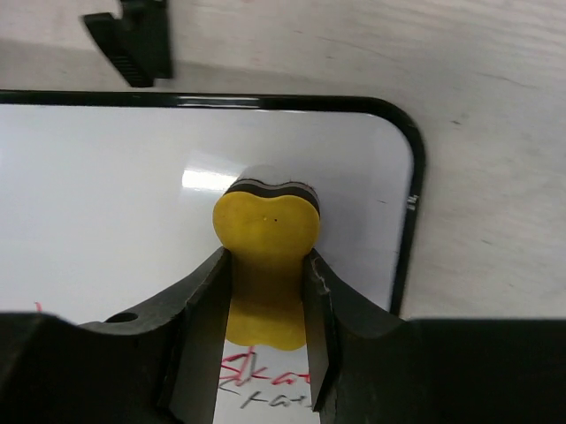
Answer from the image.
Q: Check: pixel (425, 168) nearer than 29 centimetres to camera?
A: Yes.
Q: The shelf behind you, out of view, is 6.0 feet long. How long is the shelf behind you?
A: The shelf behind me is 6.0 feet long.
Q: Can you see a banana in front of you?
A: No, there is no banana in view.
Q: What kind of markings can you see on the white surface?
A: There are thin red, scribbled lines on the white surface.
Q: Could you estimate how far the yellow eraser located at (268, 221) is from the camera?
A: 13.0 centimetres.
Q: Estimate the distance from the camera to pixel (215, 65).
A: 14.8 centimetres.
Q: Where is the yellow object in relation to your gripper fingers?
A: The yellow object is between the tips of my two gripper fingers.
